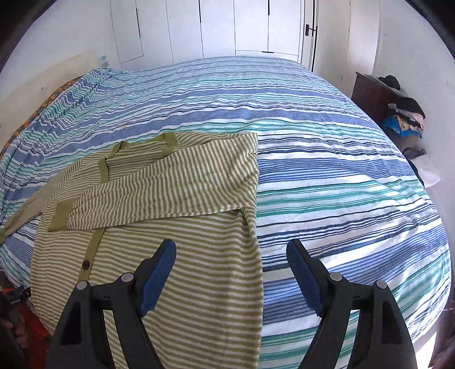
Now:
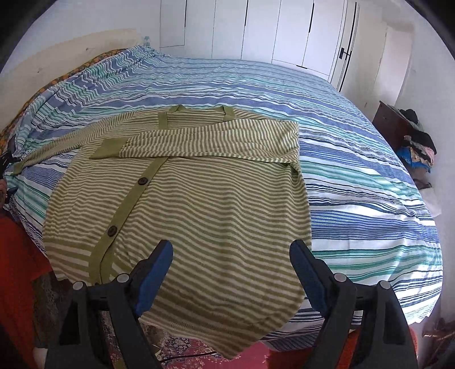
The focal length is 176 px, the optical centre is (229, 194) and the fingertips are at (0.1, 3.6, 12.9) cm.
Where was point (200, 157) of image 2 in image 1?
[134, 224]
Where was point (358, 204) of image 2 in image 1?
[340, 247]
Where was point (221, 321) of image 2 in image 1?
out of view
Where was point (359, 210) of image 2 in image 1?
[342, 256]
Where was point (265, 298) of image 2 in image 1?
out of view
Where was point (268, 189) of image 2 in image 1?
[210, 259]
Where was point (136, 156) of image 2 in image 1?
[80, 228]
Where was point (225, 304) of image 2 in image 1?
out of view
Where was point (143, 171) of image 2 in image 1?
[86, 250]
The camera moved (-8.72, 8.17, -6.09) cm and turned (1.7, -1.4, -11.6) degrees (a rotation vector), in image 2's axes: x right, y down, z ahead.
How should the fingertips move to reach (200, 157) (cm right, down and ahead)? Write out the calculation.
In image 1: (134, 224)
Lens distortion: too large to triangulate
Depth by eye ≈ 28.2 cm
Right of the camera ≈ -4.8 cm
Down from the camera ≈ -6.1 cm
From the fingertips = (right, down, depth) - fingertips = (-4.8, -6.1, 28.2) - (0.1, 3.6, 12.9) = (-4.9, -9.7, 15.3) cm
Would the fingertips close on that exact spot? no
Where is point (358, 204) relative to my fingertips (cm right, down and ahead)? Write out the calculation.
In image 1: (340, 247)
Lens distortion: too large to triangulate
Depth by eye ≈ 23.0 cm
Right of the camera ≈ 20.9 cm
Down from the camera ≈ 1.5 cm
From the fingertips = (right, down, depth) - fingertips = (20.9, 1.5, 23.0) - (0.1, 3.6, 12.9) = (20.8, -2.1, 10.1) cm
Would the fingertips close on that exact spot? no
